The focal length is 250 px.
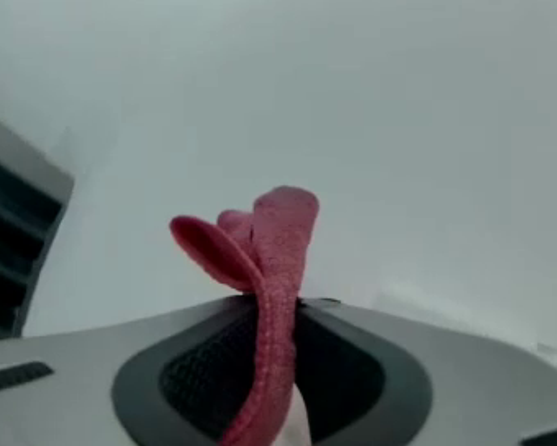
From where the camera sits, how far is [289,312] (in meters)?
0.098

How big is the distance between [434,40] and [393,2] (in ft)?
0.400

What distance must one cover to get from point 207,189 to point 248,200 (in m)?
0.074

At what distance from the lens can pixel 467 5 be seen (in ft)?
0.466

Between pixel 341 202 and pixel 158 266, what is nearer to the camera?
pixel 341 202

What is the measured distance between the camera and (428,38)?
15.9 centimetres

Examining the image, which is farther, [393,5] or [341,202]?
[393,5]

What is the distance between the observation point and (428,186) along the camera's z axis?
4.92 inches

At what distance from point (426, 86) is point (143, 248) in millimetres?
349

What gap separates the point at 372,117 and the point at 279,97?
0.435ft

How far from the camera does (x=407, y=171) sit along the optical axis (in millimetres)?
136

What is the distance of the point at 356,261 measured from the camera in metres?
0.135

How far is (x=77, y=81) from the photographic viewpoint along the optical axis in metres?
1.306

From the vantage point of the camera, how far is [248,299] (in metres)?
0.103

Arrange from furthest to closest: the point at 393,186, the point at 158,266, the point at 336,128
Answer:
the point at 158,266
the point at 336,128
the point at 393,186

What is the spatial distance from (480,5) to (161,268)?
42.0 centimetres

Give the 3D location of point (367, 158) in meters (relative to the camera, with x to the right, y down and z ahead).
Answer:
(0.061, -0.042, 0.156)

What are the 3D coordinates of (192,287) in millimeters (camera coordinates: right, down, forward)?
(-74, 58, 209)

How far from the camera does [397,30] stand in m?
0.188

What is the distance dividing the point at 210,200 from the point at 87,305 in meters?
0.309

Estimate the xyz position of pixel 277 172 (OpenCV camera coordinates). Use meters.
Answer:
(-0.001, -0.042, 0.205)

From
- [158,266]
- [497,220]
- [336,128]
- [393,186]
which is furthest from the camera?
[158,266]

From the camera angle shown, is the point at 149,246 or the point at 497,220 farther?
the point at 149,246
